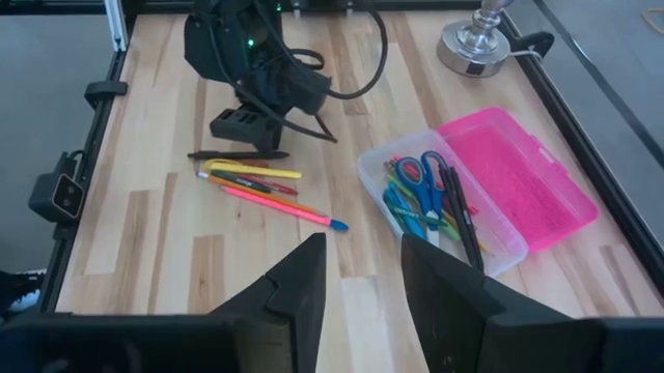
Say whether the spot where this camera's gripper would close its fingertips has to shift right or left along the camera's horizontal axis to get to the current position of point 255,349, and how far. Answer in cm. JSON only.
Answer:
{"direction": "left", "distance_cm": 2.0}

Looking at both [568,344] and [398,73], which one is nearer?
[568,344]

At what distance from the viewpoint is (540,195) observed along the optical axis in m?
0.485

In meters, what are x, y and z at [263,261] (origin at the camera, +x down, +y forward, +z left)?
(0.089, 0.413, 0.086)

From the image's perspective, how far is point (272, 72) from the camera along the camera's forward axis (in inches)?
14.40

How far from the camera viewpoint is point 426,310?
0.084 meters

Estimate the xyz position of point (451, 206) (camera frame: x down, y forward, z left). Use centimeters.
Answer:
(2.3, 44.3, -15.6)

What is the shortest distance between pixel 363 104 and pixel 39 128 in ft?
4.956

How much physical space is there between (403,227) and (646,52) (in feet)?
9.342

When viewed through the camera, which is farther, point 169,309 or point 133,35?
point 133,35

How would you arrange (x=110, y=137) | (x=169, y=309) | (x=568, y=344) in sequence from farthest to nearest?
(x=110, y=137) → (x=169, y=309) → (x=568, y=344)

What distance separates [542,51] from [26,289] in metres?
1.550

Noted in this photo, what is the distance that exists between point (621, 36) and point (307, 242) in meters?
3.158

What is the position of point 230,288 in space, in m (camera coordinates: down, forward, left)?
(0.116, 0.394, 0.120)

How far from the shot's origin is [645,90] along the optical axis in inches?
79.59

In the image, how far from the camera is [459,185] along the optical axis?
45.0cm

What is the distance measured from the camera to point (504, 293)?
6.7cm

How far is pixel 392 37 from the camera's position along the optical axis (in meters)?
0.662

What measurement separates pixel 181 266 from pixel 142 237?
0.215ft

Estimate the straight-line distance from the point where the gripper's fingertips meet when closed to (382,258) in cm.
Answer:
32.8

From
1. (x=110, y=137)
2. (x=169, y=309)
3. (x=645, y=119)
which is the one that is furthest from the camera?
(x=645, y=119)

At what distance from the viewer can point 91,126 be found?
19.67 inches

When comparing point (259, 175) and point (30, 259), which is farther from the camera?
point (30, 259)

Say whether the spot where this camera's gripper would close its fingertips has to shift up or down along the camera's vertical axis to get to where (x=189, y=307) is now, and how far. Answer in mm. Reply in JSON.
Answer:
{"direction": "down", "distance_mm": 115}

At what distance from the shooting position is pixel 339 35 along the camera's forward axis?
655mm

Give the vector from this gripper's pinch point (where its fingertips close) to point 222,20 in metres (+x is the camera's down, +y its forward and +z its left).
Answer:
(-0.167, 0.184, 0.107)
